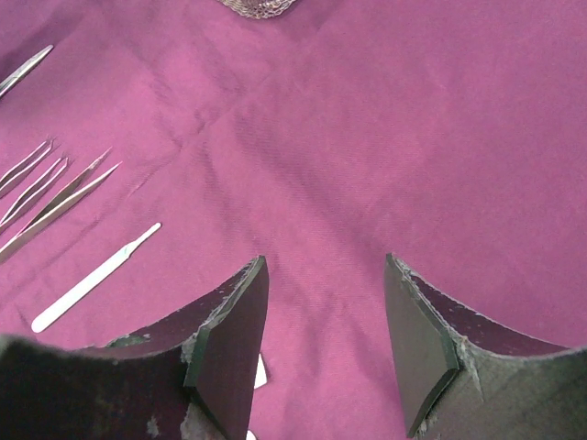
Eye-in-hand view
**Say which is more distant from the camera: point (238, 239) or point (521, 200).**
point (238, 239)

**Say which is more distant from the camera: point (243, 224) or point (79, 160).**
point (79, 160)

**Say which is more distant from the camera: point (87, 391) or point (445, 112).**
point (445, 112)

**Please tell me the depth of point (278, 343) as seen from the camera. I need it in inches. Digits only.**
11

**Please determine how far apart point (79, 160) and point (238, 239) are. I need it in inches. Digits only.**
6

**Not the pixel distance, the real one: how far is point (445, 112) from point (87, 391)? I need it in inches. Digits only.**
11

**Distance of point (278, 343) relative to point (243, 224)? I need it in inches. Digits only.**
3

